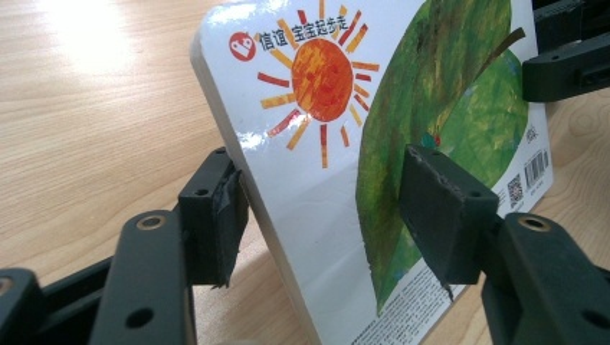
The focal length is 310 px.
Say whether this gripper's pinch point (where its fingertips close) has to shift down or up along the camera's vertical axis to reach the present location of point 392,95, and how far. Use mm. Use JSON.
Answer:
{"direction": "up", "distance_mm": 23}

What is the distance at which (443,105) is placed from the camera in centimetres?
12.6

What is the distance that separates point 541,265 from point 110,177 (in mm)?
171

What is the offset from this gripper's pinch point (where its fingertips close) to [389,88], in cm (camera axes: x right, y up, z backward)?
(2.5, 2.5, -0.2)

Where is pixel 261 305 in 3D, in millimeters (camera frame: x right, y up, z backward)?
(-18, -54, -127)

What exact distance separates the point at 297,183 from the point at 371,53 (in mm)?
48

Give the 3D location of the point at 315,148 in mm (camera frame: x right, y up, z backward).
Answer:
(3, 7, -90)

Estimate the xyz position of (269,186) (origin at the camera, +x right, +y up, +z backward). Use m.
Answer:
(-0.009, -0.004, -0.083)

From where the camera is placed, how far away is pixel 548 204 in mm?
190

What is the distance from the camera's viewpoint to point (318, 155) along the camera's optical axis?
0.294ft

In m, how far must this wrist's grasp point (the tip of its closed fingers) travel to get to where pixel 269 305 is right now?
0.065

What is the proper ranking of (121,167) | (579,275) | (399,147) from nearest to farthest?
(579,275) < (399,147) < (121,167)

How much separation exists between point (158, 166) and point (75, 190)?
38mm

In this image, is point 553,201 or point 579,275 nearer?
point 579,275

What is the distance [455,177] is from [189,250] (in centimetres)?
6.8

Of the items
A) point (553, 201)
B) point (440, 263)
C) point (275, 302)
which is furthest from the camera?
point (553, 201)

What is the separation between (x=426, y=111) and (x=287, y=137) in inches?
2.55

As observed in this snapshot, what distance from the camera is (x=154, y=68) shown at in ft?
0.710

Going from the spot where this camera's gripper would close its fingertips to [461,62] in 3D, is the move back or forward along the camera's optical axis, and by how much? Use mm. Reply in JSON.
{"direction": "forward", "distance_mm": 22}

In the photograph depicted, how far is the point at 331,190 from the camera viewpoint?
0.092 meters

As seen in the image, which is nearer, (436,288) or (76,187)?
(436,288)

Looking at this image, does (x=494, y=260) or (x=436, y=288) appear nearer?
(x=494, y=260)

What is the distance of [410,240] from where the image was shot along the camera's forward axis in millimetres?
119

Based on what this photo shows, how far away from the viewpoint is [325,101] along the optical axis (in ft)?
0.321

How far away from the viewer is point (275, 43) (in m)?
0.082

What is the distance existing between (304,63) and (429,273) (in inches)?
3.74

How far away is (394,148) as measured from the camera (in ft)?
0.353
